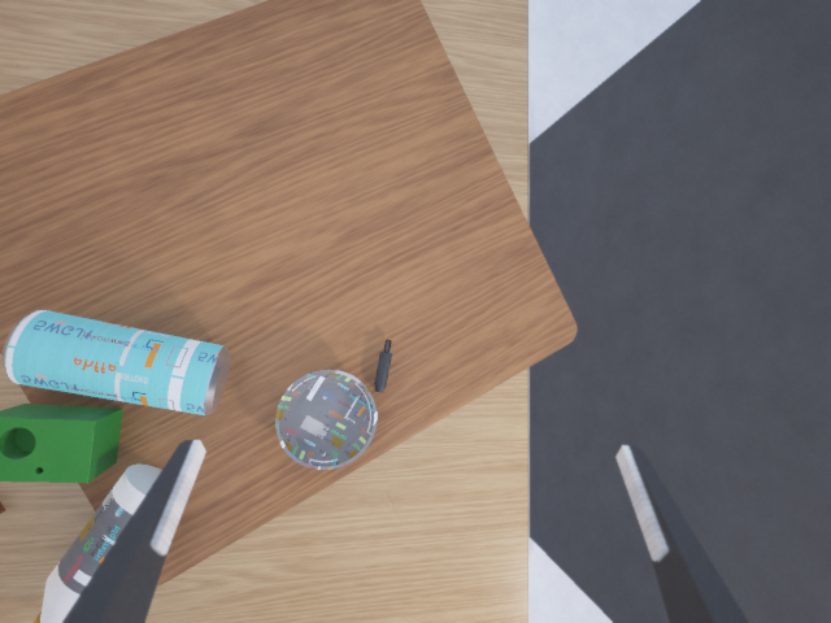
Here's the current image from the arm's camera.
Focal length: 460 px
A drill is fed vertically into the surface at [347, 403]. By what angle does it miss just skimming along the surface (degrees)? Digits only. 90
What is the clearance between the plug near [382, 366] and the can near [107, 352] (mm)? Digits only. 118
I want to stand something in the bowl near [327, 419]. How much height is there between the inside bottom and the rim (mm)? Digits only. 16
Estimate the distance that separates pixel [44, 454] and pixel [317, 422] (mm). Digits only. 184
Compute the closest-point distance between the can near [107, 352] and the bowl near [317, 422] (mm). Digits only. 44
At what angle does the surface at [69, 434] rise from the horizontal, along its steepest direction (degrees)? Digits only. 0
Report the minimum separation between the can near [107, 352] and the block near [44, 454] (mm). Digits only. 12
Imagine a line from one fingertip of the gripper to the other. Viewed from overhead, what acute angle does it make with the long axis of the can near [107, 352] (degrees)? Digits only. 12
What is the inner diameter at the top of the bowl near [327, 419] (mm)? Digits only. 76
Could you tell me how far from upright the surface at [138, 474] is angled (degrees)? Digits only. 0
